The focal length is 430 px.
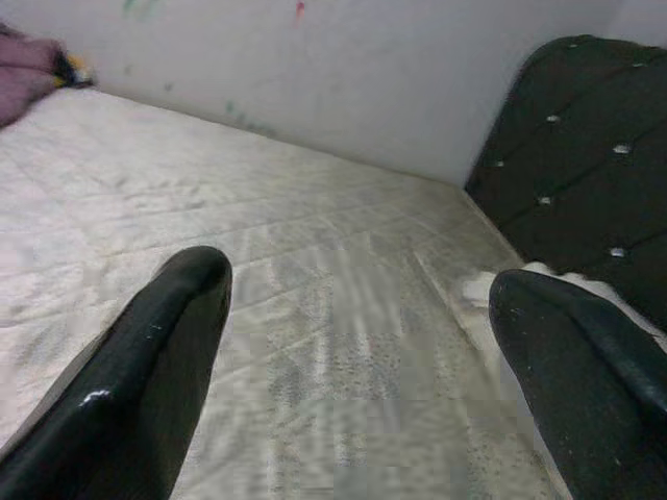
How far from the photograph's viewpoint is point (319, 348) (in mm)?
639

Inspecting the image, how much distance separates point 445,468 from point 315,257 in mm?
449

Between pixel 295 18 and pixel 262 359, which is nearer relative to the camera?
pixel 262 359

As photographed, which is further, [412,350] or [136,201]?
[136,201]

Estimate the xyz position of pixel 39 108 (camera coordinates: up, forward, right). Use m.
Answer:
(0.353, 1.060, -0.747)

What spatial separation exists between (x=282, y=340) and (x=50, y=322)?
11.90 inches

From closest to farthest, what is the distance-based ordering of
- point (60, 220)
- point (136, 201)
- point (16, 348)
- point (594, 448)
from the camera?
point (594, 448) → point (16, 348) → point (60, 220) → point (136, 201)

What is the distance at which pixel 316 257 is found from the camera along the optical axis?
851mm

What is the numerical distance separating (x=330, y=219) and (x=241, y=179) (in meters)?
0.25

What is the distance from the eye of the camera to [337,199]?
1.13m

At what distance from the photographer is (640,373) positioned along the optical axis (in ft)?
0.20

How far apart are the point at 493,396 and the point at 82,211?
0.77m

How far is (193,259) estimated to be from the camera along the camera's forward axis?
0.09m

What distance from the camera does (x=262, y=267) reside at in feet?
2.53

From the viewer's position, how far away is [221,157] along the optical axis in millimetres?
1133

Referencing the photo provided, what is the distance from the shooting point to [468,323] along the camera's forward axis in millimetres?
746

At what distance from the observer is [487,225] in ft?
4.20

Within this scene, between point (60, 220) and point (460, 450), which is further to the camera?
point (60, 220)

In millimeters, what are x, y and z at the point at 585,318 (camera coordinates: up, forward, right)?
(-12, 72, 43)

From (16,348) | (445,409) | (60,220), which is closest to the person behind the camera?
(16,348)

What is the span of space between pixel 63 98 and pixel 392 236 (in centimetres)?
97.3

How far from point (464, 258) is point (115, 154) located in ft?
2.83

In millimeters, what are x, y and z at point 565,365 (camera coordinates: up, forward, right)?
(-21, 75, 41)
